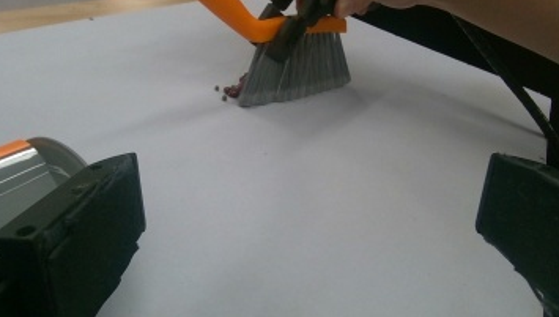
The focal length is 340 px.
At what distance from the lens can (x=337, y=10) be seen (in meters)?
0.296

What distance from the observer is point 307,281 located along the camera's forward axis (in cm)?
19.7

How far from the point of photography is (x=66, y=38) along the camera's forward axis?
35.0cm

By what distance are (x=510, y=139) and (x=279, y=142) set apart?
0.277 meters

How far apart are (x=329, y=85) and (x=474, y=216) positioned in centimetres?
19.4

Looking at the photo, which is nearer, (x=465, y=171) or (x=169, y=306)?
(x=169, y=306)

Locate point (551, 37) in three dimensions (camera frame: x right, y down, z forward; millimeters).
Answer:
(250, -111, 315)

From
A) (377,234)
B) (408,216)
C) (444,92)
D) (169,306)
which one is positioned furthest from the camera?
(444,92)

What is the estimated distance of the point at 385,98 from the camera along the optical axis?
0.398m

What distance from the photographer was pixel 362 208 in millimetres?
252

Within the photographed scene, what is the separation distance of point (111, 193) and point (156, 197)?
15.2 centimetres

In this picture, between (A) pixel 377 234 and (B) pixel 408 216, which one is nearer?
(A) pixel 377 234

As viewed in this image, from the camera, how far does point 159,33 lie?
406 millimetres

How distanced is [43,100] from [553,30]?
443 millimetres

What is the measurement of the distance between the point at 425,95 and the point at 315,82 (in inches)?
6.29

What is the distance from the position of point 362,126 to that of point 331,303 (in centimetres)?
19.6

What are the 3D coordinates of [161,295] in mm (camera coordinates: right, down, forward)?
(-60, 70, 172)

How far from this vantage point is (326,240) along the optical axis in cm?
22.3

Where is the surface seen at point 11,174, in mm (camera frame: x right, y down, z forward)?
(-162, 10, 203)

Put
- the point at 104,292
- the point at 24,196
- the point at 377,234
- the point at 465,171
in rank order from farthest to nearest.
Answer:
the point at 465,171 > the point at 377,234 > the point at 24,196 > the point at 104,292

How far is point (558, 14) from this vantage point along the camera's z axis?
0.302 metres

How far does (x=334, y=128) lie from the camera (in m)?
0.327

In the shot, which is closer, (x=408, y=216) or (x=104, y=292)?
(x=104, y=292)
